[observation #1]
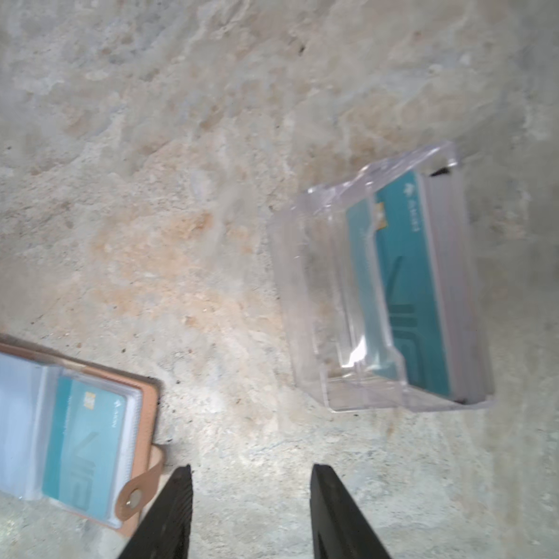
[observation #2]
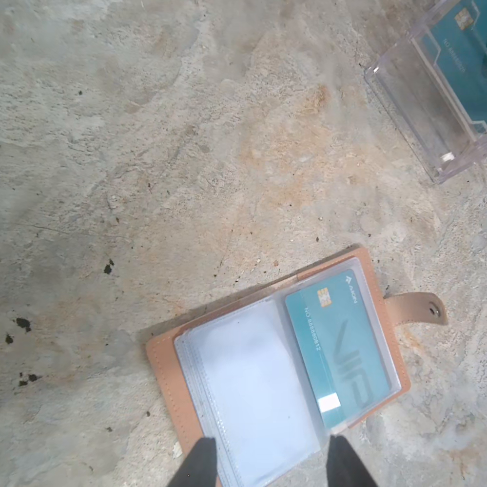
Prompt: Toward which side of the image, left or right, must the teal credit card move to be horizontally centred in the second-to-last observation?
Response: right

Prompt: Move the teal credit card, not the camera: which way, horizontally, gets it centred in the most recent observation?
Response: left

